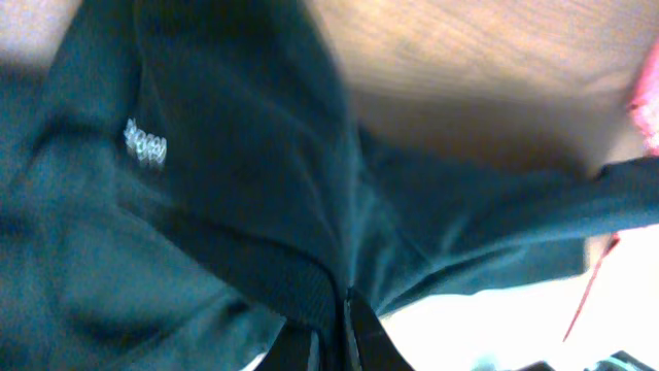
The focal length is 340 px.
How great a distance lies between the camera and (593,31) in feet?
1.08

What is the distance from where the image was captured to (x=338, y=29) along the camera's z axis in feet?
0.69

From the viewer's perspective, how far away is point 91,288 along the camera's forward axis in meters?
0.19

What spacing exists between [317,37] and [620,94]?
1.291ft

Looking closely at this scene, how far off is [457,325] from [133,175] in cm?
35.9

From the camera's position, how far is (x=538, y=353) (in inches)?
20.05

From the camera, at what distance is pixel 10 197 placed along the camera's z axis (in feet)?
0.54

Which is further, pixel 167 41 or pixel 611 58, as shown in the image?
pixel 611 58

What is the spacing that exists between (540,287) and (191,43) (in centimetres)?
49.0

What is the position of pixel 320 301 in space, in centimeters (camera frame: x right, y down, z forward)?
(-0.3, 2.9, 8.5)

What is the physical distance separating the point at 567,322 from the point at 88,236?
0.64 m

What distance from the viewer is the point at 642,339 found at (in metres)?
0.69

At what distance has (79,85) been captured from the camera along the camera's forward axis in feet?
0.53

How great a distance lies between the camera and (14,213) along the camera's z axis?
0.552ft

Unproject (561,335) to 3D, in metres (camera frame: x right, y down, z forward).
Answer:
(0.367, 0.239, 0.529)

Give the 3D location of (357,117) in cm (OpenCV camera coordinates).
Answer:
(1.8, -4.8, 23.5)

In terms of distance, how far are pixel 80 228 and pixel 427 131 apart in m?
0.24

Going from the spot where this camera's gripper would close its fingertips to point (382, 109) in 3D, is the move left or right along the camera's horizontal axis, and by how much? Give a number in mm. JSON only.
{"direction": "right", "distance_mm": 38}

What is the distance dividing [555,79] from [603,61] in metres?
0.08

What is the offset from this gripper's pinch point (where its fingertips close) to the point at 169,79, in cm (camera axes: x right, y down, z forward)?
(-8.2, -8.8, 7.5)

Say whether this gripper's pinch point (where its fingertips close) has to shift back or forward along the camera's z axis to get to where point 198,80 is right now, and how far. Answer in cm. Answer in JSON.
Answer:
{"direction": "forward", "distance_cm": 7.8}

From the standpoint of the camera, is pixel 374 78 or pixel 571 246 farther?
pixel 571 246

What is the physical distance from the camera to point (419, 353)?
0.36 metres

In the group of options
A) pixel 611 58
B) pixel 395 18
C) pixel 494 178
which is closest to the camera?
pixel 395 18

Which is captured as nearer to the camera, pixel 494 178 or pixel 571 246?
pixel 494 178

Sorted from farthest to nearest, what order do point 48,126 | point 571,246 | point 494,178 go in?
1. point 571,246
2. point 494,178
3. point 48,126

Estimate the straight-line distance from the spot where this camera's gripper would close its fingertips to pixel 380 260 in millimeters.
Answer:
194
